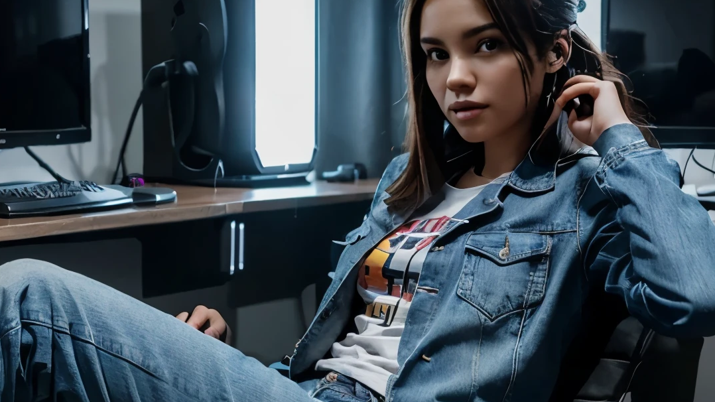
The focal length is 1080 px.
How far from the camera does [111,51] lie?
2.35m

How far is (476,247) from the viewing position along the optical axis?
1.25m

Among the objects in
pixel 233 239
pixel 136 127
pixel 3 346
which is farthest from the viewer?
pixel 136 127

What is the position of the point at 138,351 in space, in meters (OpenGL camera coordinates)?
(-0.21, -0.15, -1.04)

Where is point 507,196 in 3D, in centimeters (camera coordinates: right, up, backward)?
(18, 1, -128)

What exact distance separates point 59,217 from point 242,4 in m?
0.70

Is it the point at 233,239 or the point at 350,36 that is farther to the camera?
the point at 350,36

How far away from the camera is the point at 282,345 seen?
257 centimetres

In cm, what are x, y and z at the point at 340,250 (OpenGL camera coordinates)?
(-3, -9, -203)

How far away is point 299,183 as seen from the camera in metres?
2.32

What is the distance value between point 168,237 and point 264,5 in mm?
505

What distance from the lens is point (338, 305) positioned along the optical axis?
4.54 ft

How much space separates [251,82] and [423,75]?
838 millimetres

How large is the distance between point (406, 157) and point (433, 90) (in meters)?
0.19

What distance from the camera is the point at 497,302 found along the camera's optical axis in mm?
1195

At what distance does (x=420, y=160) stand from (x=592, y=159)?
0.91ft

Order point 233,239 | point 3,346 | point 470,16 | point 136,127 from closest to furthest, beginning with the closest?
point 3,346 < point 470,16 < point 233,239 < point 136,127

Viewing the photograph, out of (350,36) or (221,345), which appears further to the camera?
(350,36)

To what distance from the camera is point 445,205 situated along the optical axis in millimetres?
1426

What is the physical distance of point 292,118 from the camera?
2.29 meters

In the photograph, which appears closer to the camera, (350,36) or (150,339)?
(150,339)

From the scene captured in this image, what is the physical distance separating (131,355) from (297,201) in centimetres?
100

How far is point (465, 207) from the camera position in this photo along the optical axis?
1335mm
